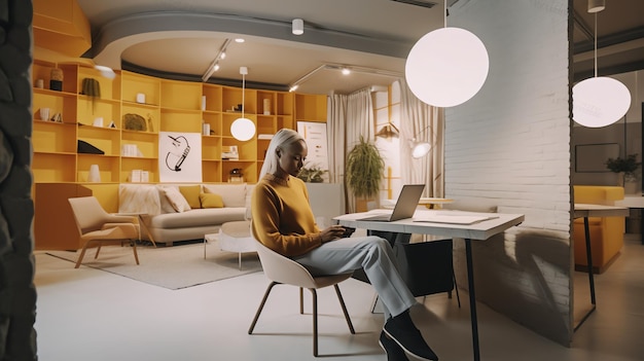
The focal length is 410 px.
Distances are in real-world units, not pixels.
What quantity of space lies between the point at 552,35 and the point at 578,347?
1.87 metres

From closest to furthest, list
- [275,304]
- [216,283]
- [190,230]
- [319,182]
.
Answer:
[275,304] < [216,283] < [190,230] < [319,182]

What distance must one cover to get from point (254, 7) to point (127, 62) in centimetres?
332

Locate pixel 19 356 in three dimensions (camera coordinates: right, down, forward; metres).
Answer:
(-0.65, 0.38, 0.88)

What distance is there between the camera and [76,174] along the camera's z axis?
20.8ft

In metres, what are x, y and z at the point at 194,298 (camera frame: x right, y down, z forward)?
(-1.04, 0.97, 3.34)

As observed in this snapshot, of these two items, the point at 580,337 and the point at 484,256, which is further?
the point at 484,256

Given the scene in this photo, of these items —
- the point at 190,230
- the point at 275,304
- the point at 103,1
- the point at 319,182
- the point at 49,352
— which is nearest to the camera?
the point at 49,352

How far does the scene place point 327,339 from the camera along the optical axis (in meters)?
2.45

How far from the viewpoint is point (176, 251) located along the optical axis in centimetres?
555

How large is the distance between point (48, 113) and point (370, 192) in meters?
5.46

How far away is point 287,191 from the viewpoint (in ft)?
7.70

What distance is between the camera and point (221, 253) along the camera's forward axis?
536cm

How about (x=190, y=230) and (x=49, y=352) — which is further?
(x=190, y=230)

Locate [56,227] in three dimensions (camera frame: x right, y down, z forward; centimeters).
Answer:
(-370, 66, 566)

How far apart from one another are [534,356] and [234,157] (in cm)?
679

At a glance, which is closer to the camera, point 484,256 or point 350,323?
point 350,323

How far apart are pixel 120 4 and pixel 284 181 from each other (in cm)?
396

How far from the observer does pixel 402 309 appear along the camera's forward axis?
1845 mm

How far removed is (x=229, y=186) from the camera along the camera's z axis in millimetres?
7488

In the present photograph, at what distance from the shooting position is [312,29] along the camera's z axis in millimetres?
5414

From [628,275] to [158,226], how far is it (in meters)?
5.79

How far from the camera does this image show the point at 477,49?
7.59 ft
